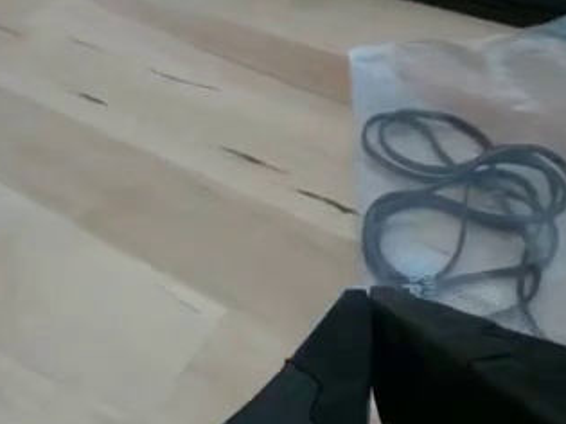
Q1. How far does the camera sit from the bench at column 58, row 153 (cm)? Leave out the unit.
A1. 26

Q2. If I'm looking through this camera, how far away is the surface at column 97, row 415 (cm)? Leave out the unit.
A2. 18

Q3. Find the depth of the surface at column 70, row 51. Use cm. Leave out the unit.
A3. 30

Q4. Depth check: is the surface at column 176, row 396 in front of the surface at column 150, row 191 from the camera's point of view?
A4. yes

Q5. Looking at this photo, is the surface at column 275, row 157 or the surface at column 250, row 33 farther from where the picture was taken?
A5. surface at column 250, row 33

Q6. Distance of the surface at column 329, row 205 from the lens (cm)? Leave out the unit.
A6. 22

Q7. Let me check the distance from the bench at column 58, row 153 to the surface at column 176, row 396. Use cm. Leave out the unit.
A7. 13

